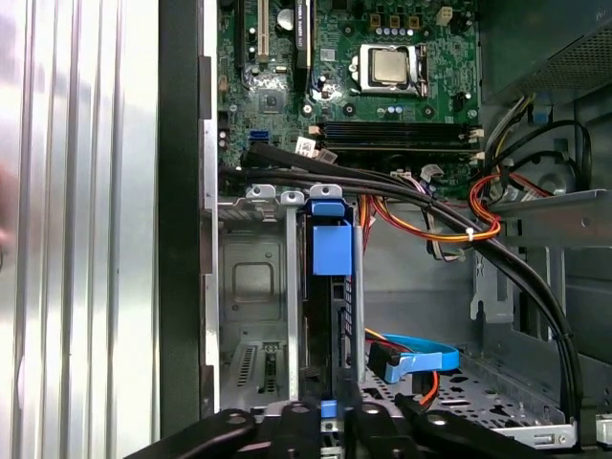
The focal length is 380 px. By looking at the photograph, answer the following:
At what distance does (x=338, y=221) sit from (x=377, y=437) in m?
0.127

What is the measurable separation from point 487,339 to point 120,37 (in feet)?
1.449

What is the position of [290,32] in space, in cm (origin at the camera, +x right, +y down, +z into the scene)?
(-1.5, -18.2, 33.9)

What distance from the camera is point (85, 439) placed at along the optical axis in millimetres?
336

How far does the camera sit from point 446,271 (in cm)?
36.7

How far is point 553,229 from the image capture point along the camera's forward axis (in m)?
0.264

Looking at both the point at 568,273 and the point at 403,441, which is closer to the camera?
the point at 403,441

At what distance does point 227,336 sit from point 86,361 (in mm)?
128

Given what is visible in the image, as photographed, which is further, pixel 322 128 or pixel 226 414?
pixel 322 128

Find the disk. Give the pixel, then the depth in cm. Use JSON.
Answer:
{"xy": [330, 286], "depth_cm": 20.4}

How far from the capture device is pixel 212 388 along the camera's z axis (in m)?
0.184

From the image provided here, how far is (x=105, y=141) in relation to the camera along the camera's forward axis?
344 mm

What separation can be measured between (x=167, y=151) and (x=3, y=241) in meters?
0.262

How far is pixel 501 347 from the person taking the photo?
0.328m

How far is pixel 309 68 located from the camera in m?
0.278

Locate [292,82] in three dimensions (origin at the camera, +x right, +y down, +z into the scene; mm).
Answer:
(-13, -137, 341)

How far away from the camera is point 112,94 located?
1.134ft

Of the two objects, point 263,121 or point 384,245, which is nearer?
point 263,121
